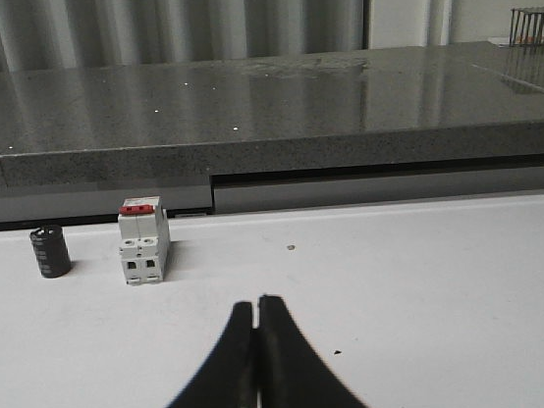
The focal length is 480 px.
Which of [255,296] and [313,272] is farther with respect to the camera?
[313,272]

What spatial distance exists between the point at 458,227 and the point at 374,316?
19.0 cm

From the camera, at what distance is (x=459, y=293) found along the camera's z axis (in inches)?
17.08

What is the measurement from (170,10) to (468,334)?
888mm

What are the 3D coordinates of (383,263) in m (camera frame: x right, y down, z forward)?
(0.110, 0.059, 0.482)

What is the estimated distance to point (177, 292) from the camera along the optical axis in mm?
451

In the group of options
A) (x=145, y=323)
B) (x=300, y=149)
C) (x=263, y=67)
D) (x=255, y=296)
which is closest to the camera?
(x=145, y=323)

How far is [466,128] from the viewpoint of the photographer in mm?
558

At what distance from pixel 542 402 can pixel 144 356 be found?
281 millimetres

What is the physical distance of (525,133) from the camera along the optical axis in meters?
0.567

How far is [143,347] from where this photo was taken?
0.386 metres

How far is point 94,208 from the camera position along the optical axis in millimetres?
575

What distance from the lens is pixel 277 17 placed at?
3.432ft

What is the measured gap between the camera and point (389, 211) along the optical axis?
0.582m

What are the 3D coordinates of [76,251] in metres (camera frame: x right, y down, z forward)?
(-0.216, 0.053, 0.528)

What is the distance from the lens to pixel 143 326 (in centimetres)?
40.9

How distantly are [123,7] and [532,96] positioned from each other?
78.6 centimetres

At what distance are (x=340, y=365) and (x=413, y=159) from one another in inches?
11.50

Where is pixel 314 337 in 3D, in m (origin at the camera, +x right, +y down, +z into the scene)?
(0.034, 0.107, 0.389)

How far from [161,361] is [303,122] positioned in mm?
343

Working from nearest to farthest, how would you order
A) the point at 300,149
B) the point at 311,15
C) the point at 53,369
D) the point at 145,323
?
the point at 53,369 < the point at 145,323 < the point at 300,149 < the point at 311,15

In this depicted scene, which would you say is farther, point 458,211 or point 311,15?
point 311,15

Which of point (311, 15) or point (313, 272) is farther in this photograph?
point (311, 15)
